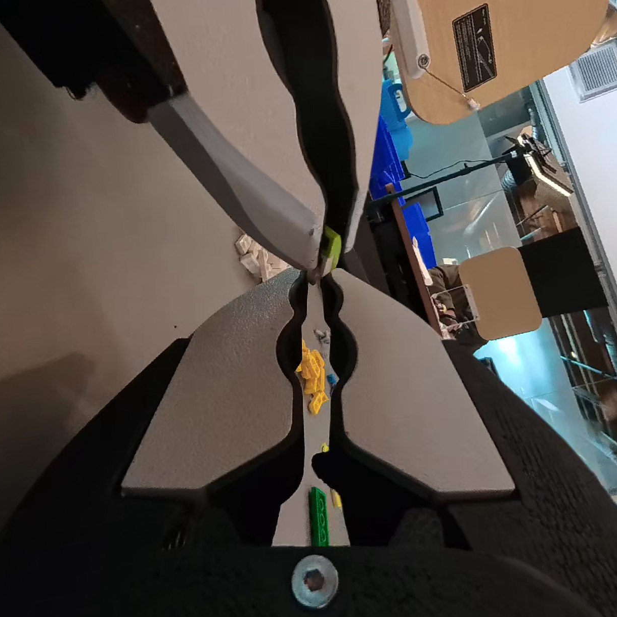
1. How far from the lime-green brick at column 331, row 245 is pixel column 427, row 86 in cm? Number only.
38.4
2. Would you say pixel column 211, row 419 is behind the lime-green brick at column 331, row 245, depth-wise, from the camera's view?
no
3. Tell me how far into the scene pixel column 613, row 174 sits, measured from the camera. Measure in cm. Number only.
335.4
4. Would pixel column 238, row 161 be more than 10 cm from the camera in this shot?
no
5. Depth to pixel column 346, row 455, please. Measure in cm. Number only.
7.1
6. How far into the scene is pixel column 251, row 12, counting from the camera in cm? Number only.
7.7
